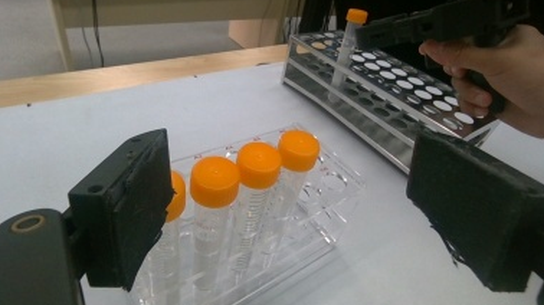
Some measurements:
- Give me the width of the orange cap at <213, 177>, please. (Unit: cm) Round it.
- approx. 2 cm
